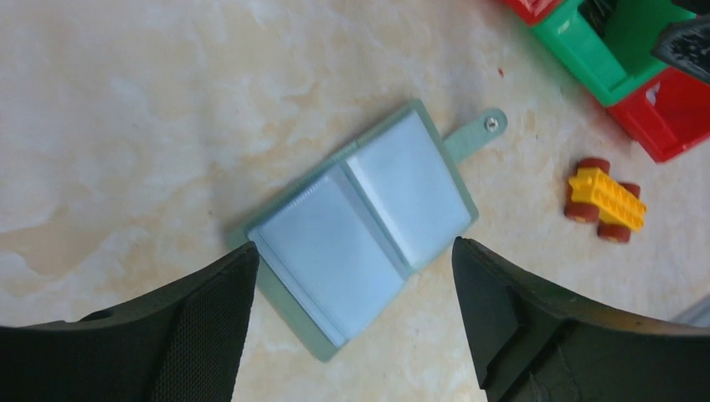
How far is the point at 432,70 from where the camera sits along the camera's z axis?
27.1cm

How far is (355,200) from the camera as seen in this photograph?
0.765 feet

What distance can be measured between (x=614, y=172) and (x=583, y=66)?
15.4cm

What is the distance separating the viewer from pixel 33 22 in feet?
0.532

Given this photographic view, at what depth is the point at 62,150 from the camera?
16.8 cm

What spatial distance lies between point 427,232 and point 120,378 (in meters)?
0.213

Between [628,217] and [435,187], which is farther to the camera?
[628,217]

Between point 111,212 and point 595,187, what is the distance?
0.373m

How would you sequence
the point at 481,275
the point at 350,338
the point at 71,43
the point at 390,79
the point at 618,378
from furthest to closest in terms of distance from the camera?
the point at 390,79
the point at 350,338
the point at 71,43
the point at 481,275
the point at 618,378

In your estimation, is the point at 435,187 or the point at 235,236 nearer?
the point at 235,236

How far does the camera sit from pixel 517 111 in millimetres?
319

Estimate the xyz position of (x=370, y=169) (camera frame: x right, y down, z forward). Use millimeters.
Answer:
(6, -20, 234)

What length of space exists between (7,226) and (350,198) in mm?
168

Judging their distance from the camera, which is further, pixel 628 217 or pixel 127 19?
pixel 628 217

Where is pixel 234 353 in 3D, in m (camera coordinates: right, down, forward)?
(-0.042, 0.050, 0.119)

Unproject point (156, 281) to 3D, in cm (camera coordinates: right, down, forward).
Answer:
(-10.7, 4.2, 18.8)

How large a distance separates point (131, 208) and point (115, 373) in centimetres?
14.4

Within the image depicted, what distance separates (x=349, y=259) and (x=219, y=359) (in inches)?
5.16

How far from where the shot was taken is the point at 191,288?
0.093 meters

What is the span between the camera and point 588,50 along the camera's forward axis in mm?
298

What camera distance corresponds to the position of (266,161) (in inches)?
8.42

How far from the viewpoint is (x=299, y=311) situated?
221 mm

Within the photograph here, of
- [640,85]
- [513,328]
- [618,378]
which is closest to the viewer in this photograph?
[618,378]
